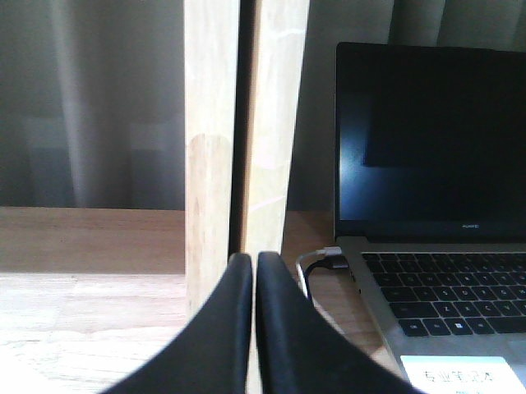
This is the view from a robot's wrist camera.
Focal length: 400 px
the 3d offset from hand to the paper at 437,375 in hand frame
Give it in cm. Reply in plain English.
=> The fingertips need to go 13.2 cm to the right, 16.2 cm down and 11.2 cm forward.
